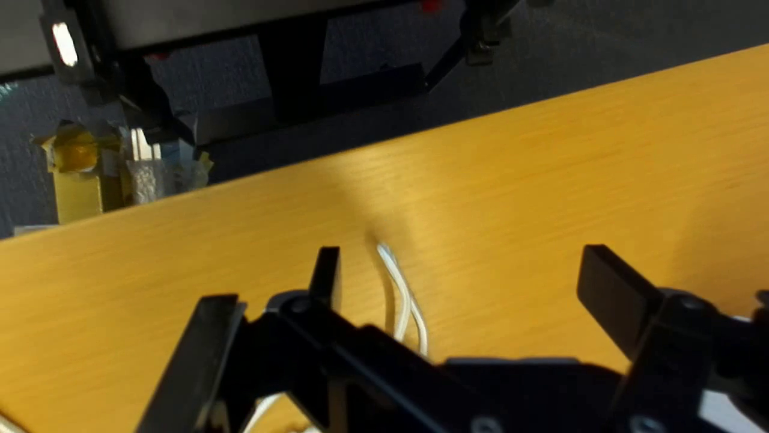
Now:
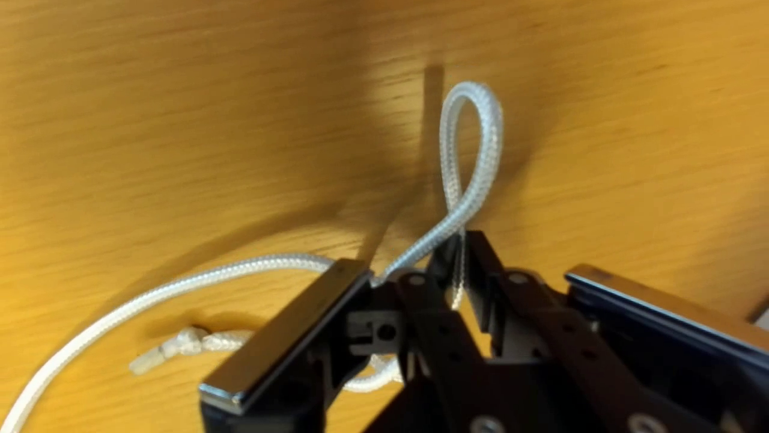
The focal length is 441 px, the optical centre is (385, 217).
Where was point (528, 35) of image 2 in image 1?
[515, 250]
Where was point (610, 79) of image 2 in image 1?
[560, 265]
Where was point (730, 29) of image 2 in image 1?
[612, 237]
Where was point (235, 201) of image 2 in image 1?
hidden
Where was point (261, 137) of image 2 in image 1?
[393, 311]
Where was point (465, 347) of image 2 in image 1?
on the gripper
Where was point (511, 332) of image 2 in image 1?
on the gripper
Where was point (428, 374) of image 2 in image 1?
on the gripper
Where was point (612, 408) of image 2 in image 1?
on the gripper
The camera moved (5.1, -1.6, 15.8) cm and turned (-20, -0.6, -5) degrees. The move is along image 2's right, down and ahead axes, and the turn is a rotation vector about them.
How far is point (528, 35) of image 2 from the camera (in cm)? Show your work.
Match in image 1: (515, 250)
Lens distortion: small
With the camera's turn undone = (515, 250) rotated by (20, 0.6, 5) degrees = (528, 105)
Disparity in y = 105 - 35 = 70 px
Pixels from centre = 105 - 217 = -112 px
Depth = (focal length · move down - pixels from centre · move ahead) / disparity = (441 · (-1.6) - (-112) · 15.8) / 70 = (-705.6 - (-1769.6)) / 70 = 1064 / 70 = 15.2 cm
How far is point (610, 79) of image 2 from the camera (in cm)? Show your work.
Match in image 1: (560, 265)
Lens distortion: small
With the camera's turn undone = (560, 265) rotated by (20, 0.6, 5) degrees = (570, 125)
Disparity in y = 125 - 79 = 46 px
Pixels from centre = 125 - 217 = -92 px
Depth = (focal length · move down - pixels from centre · move ahead) / disparity = (441 · (-1.6) - (-92) · 15.8) / 46 = (-705.6 - (-1453.6)) / 46 = 748 / 46 = 16.3 cm
